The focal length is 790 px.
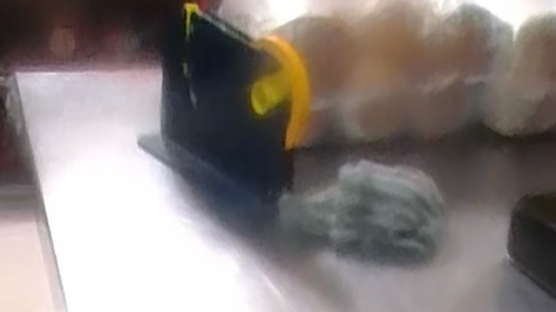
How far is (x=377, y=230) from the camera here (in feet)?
2.070

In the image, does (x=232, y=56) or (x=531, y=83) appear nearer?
(x=232, y=56)

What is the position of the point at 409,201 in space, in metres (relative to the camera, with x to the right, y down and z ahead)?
(0.106, 0.036, 0.634)

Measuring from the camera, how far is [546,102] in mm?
828

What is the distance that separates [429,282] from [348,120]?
22.3 centimetres

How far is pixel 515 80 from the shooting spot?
2.661 feet

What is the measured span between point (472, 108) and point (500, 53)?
6.4 cm

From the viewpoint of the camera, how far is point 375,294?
592mm

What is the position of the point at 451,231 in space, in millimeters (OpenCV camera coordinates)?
(142, 62, 651)

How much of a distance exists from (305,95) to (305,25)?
140mm

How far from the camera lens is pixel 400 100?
0.791 m

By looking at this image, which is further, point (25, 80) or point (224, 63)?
point (25, 80)

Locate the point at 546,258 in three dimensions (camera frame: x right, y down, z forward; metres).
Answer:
(0.199, 0.076, 0.590)

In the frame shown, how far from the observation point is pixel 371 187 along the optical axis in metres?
0.632

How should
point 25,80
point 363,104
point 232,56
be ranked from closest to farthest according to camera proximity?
point 232,56, point 363,104, point 25,80

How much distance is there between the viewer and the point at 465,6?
0.797 m

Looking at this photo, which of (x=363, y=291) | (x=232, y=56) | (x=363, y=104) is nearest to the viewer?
(x=363, y=291)

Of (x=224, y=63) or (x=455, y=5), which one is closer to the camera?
(x=224, y=63)

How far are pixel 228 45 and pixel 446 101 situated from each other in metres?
0.251

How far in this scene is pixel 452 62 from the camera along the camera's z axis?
807 mm

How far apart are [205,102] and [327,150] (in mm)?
134

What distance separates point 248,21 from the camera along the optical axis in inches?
30.42

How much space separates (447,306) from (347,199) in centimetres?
11.5
